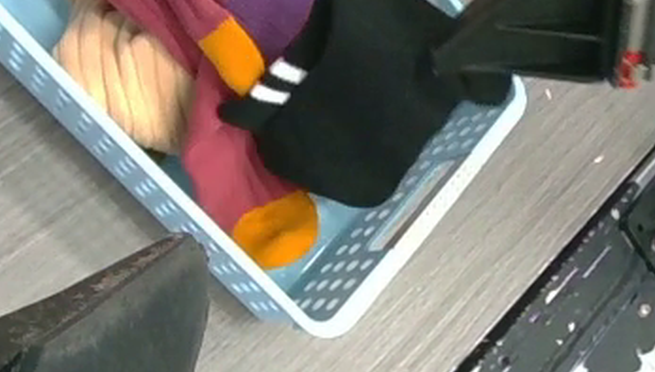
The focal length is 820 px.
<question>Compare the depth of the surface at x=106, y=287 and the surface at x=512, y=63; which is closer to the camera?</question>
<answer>The surface at x=106, y=287</answer>
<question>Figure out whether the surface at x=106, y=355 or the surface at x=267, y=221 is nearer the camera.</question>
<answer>The surface at x=106, y=355</answer>
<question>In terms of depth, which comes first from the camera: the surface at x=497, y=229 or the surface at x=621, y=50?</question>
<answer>The surface at x=621, y=50</answer>
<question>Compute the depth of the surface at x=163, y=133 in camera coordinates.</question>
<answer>Approx. 0.446 metres</answer>
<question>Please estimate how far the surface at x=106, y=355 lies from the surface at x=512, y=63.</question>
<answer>Approx. 0.290 metres</answer>
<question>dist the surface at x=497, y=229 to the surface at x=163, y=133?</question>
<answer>Approx. 0.253 metres</answer>
